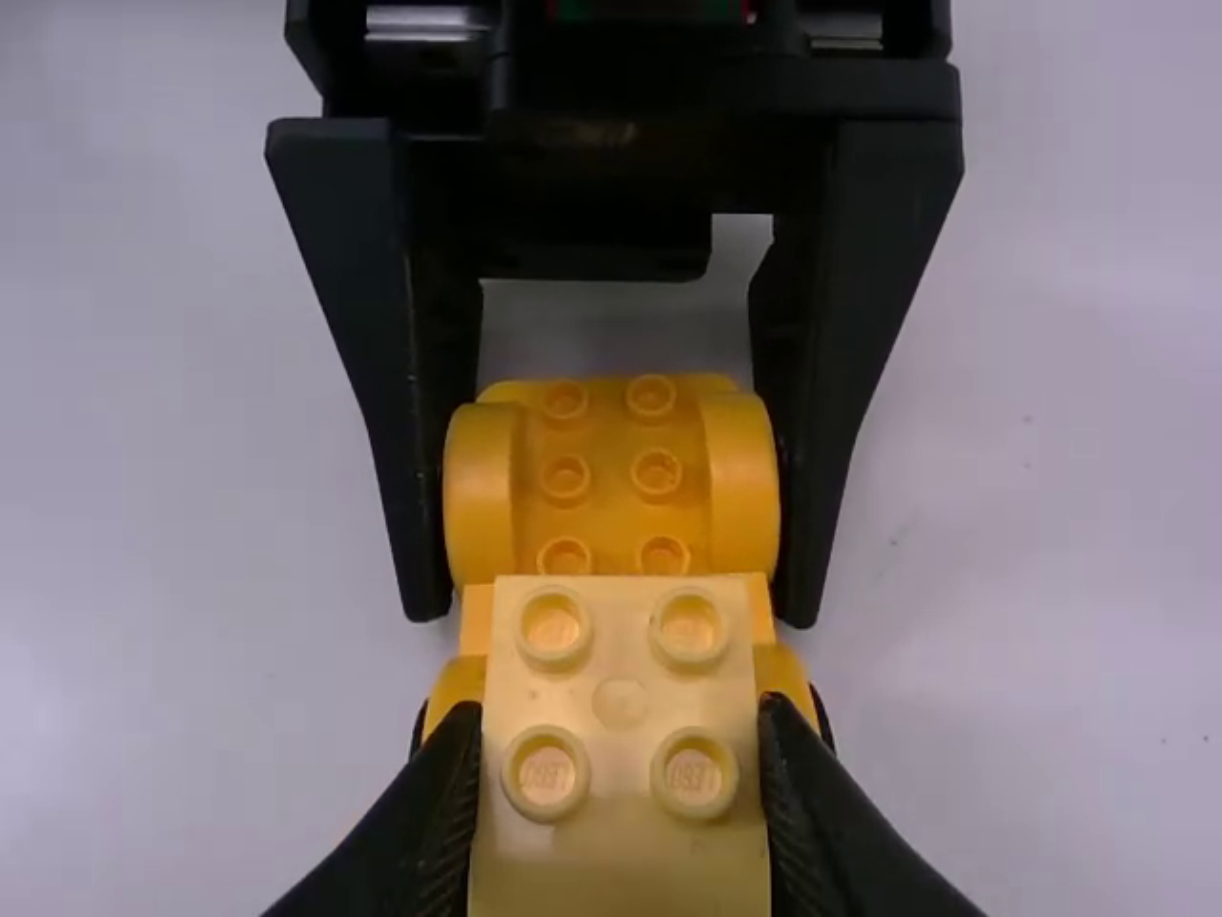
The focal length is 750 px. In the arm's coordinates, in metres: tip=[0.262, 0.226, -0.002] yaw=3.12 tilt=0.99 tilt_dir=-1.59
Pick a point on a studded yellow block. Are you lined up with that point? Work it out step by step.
Studded yellow block: at (642, 476)
Spot straight below the gripper: (618, 742)
Gap right in the image ≈ 0.004 m
Gap up in the image ≈ 0.041 m
Image right, in the arm's axes = (cos(yaw), sin(yaw)) = (cos(3.12), sin(3.12)) = (-1.000, 0.022)
Image up, in the arm's axes = (-sin(yaw), cos(yaw)) = (-0.022, -1.000)
Move = gap right * image right + gap up * image up = 0.004 * (-1.000, 0.022) + 0.041 * (-0.022, -1.000) = (-0.005, -0.041) m
Target = tip + move = (0.262, 0.226) + (-0.005, -0.041) = (0.257, 0.185) m
Length of the move = sqrt((-0.005)^2 + (-0.041)^2) = 0.041 m
Lined up (within 0.02 m)? 0.041 >= 0.02, so no
